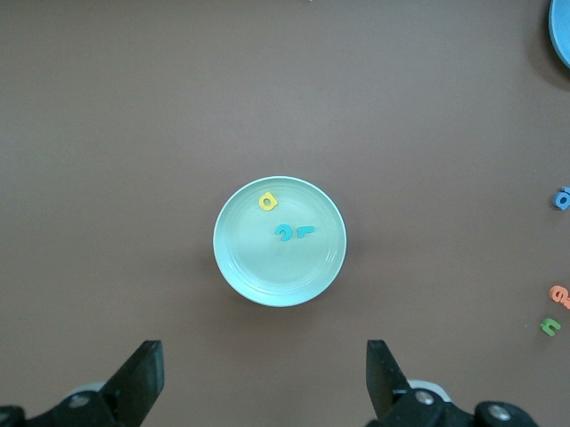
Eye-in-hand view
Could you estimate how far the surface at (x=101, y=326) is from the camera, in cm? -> 55
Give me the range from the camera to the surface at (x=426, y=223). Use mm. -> 537
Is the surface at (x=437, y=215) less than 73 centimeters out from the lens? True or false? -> true
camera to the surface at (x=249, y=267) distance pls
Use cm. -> 54
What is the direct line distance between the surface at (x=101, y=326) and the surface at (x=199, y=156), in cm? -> 32
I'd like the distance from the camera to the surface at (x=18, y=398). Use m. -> 0.56
